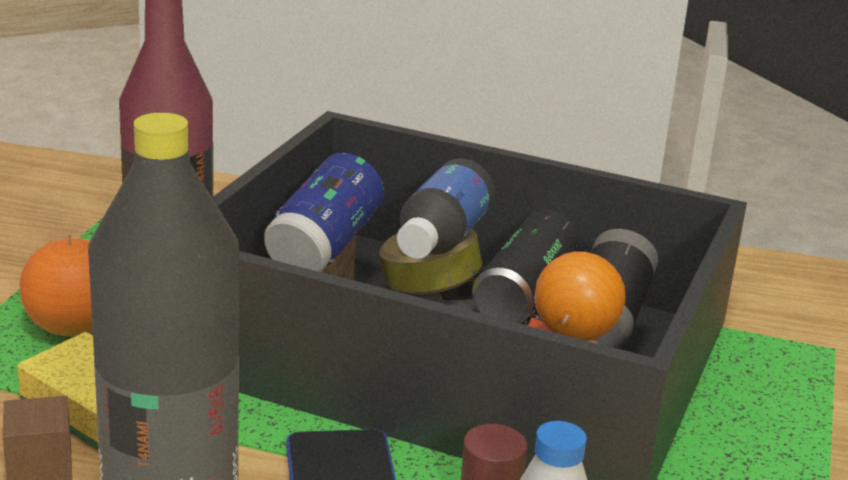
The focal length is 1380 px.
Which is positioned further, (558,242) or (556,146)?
(556,146)

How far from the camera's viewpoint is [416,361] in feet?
3.33

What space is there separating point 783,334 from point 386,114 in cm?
114.1

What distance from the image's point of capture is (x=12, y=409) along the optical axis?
38.68 inches

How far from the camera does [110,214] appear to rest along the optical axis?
0.80m

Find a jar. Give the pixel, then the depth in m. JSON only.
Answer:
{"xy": [325, 213], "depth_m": 1.131}

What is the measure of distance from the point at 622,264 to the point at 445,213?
14.8 cm

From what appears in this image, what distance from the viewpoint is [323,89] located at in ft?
7.45

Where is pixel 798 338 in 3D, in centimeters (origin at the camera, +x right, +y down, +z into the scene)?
(33.4, 8.8, 123.0)

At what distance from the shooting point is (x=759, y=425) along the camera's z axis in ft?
3.61

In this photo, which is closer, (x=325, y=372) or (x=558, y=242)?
(x=325, y=372)

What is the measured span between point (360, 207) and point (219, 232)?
1.201 ft

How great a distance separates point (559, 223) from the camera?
47.84 inches

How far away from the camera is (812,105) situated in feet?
12.68

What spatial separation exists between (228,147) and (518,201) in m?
1.18

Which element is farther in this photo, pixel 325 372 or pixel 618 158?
pixel 618 158

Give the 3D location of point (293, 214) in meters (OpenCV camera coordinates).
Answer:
(-0.106, -0.021, 1.126)

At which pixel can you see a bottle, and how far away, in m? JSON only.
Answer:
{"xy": [165, 319], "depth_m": 0.792}

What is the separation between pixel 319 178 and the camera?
3.815 ft
